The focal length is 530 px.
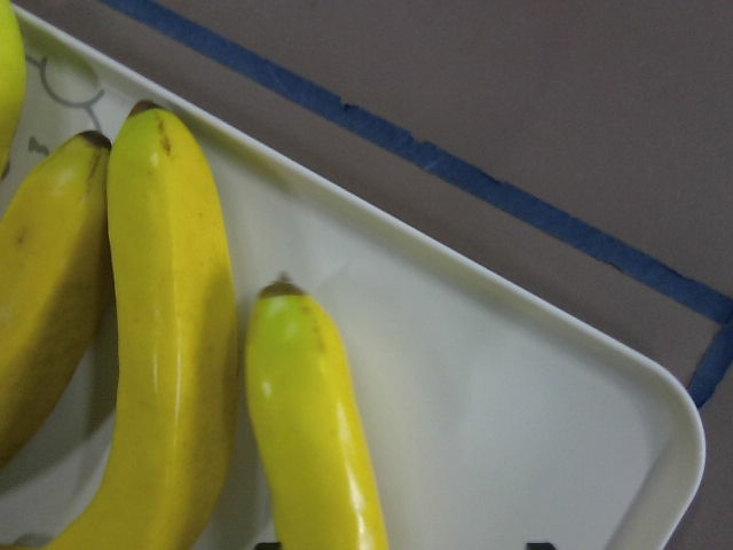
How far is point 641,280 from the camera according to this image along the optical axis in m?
0.193

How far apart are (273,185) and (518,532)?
0.521 feet

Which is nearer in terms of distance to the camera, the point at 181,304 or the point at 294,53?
the point at 181,304

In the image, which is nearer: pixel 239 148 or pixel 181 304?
pixel 181 304

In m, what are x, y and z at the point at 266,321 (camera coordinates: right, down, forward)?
(-0.032, 0.014, 0.171)

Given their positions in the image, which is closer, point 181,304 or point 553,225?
point 181,304

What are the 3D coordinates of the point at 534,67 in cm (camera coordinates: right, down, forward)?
(6.2, -7.8, 19.8)

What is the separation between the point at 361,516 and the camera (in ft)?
0.531

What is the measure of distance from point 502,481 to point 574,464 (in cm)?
2.7

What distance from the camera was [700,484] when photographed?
0.625 feet

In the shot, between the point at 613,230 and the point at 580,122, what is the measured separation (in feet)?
0.137

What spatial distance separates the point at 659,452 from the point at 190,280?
0.174 metres

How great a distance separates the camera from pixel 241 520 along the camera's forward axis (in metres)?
0.208

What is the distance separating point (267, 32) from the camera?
0.685ft

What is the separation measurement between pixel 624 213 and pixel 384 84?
10.1 cm

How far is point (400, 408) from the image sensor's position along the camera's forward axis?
0.658ft

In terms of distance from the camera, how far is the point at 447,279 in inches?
7.80

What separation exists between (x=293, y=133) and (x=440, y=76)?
60mm

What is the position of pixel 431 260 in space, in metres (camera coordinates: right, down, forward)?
(0.024, -0.006, 0.198)

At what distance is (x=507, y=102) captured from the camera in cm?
19.9

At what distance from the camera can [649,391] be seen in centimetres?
18.8
